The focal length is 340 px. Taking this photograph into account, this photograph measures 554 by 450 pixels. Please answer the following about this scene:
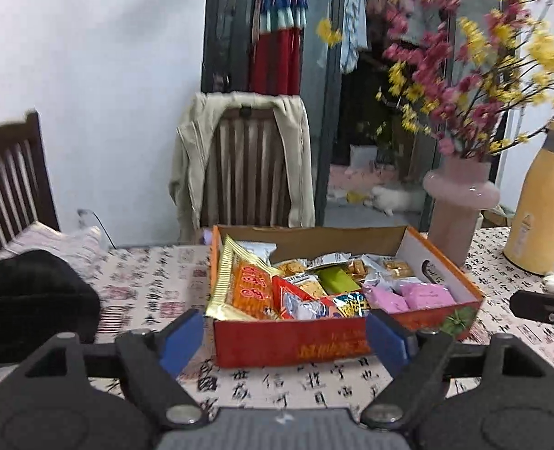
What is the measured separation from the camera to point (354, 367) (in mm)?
349

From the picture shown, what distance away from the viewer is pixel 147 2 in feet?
4.488

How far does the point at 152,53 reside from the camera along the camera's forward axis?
1487mm

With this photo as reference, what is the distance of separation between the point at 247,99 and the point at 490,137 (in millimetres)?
915

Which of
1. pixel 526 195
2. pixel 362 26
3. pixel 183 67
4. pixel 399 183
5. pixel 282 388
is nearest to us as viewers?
pixel 282 388

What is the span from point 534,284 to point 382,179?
3.172 m

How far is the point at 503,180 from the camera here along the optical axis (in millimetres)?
2393

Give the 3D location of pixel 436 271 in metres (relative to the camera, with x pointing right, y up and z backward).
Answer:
(0.235, -0.068, -0.464)

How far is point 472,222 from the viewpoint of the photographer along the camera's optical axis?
0.544 m

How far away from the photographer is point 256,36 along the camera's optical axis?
1240 mm

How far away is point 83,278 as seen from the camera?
457 millimetres

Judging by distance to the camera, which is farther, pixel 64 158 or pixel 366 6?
pixel 366 6

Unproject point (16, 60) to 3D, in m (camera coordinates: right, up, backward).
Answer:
(-1.112, 0.700, -1.015)

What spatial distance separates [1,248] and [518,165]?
126.90 inches

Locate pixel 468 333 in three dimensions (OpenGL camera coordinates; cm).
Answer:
(24.8, -14.0, -38.1)

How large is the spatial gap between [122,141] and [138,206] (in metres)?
0.353

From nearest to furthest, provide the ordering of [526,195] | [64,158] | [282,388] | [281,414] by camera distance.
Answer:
[281,414]
[282,388]
[526,195]
[64,158]

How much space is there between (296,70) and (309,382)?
1260mm

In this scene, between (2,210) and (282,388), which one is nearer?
(282,388)

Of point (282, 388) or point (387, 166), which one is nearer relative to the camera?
point (282, 388)

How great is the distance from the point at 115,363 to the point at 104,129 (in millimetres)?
1711

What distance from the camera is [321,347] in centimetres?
34.0

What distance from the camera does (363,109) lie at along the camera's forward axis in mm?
3483
